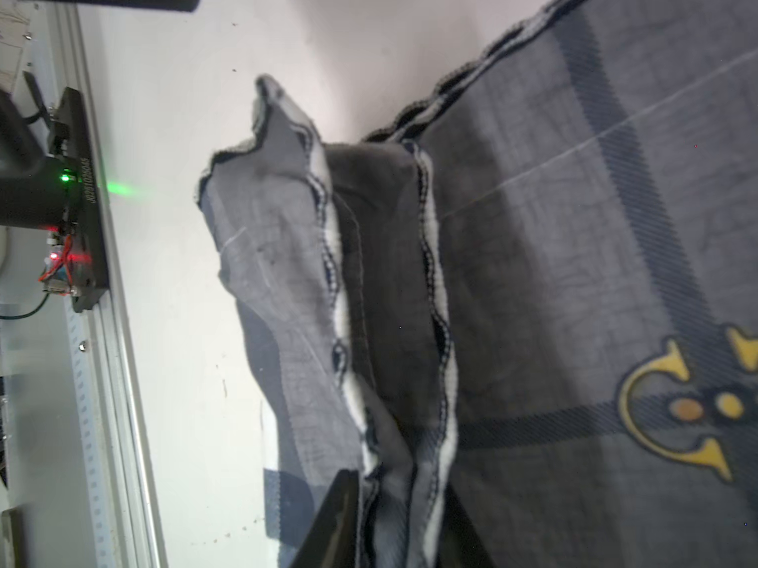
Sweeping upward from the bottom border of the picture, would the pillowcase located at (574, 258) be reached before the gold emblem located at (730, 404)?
No
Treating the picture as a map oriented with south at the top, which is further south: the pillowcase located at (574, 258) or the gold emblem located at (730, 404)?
The pillowcase
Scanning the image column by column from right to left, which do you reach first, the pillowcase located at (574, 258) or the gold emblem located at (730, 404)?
The gold emblem
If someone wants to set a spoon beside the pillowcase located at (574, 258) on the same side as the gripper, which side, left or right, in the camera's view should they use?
Left
